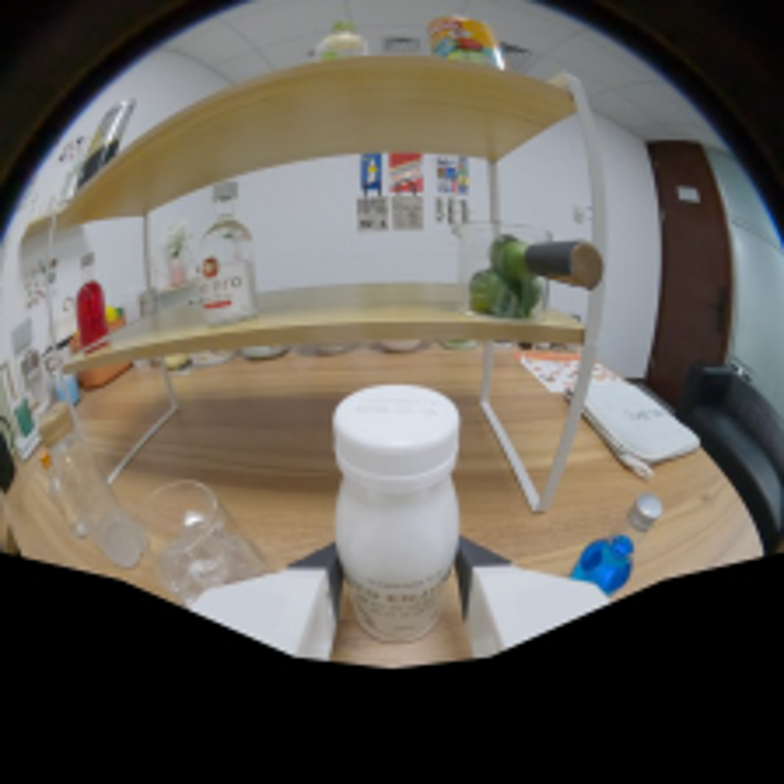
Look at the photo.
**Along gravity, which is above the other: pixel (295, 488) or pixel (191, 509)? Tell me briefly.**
Of pixel (295, 488) and pixel (191, 509), pixel (191, 509) is higher.

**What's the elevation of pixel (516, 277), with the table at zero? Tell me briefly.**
Relative to the table, the height of pixel (516, 277) is 188 mm.

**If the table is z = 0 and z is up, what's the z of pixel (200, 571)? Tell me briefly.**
Relative to the table, the height of pixel (200, 571) is 64 mm.

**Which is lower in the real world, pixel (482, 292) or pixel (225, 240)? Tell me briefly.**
The one that's lower is pixel (482, 292).

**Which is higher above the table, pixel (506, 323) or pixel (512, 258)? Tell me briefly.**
The one that's higher is pixel (512, 258).

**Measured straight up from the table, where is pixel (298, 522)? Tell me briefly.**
Relative to the table, the height of pixel (298, 522) is 0 mm.

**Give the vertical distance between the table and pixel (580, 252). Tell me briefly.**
Relative to the table, the height of pixel (580, 252) is 205 mm.

